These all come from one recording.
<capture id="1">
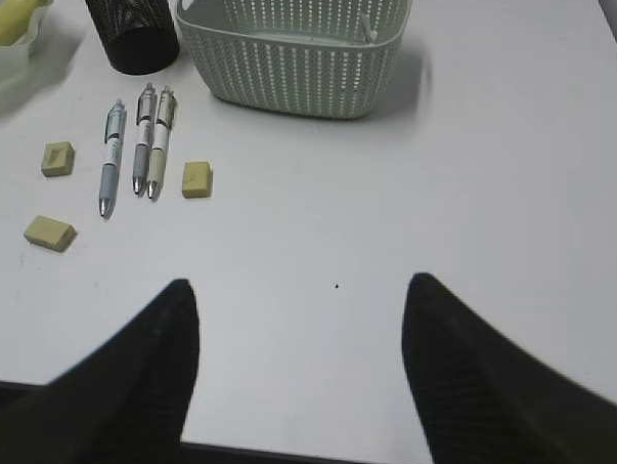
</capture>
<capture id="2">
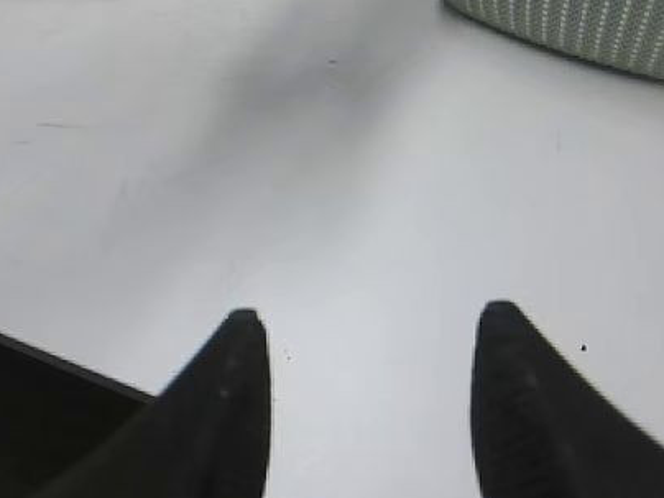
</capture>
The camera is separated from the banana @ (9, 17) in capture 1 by 19.3 inches.
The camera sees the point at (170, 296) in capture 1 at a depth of 4.2 inches.
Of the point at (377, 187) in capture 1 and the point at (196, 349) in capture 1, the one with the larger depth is the point at (377, 187) in capture 1.
